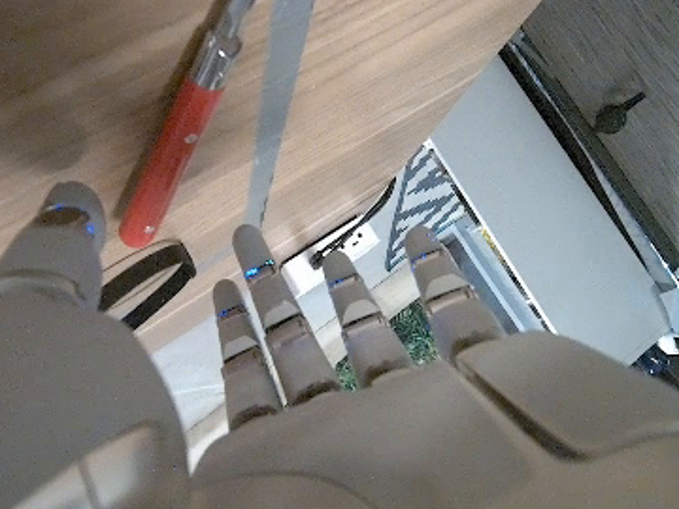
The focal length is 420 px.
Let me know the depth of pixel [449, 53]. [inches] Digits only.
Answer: 12.0
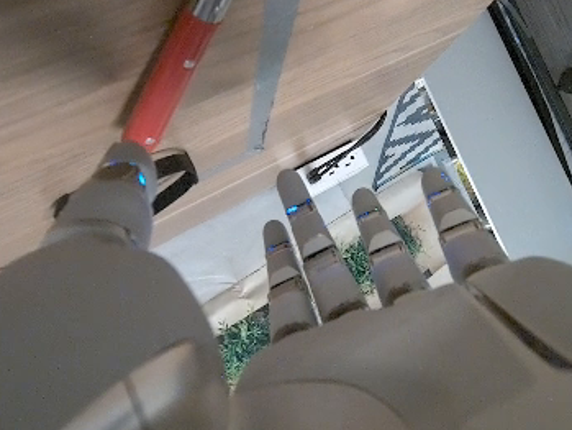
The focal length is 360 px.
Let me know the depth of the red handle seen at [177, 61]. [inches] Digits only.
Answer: 5.8
